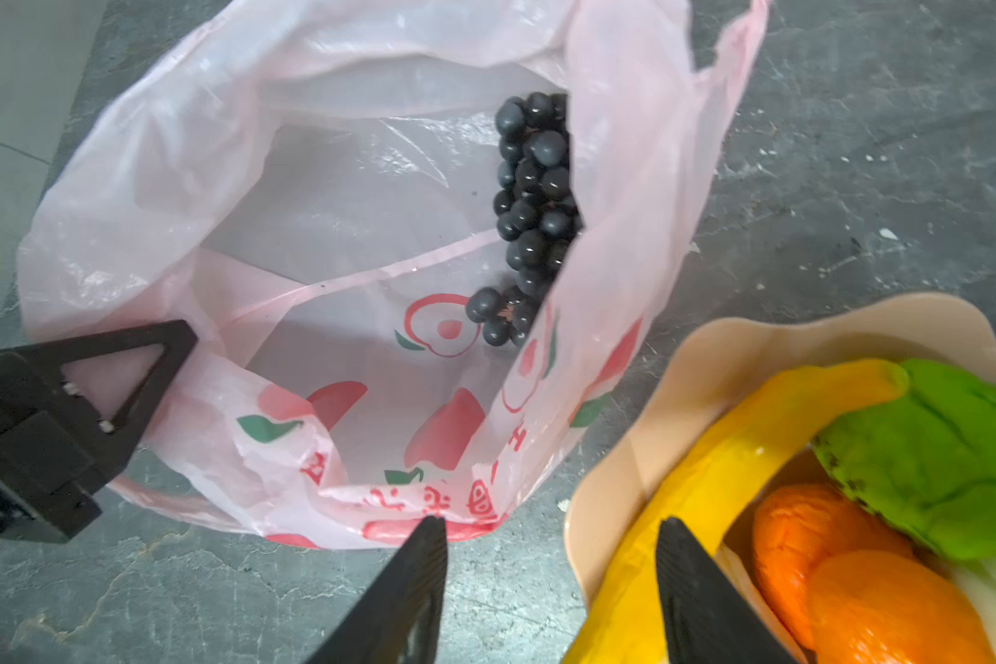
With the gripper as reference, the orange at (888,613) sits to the right.
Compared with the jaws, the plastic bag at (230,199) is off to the left.
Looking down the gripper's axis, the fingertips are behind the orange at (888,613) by 0.5 inches.
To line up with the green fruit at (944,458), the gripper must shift right.
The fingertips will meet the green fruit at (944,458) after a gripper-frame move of 5.5 inches to the right, 0.8 inches down and 1.6 inches forward.
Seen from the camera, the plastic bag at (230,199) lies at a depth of 8.4 inches.
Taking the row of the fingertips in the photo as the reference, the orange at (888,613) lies below it.
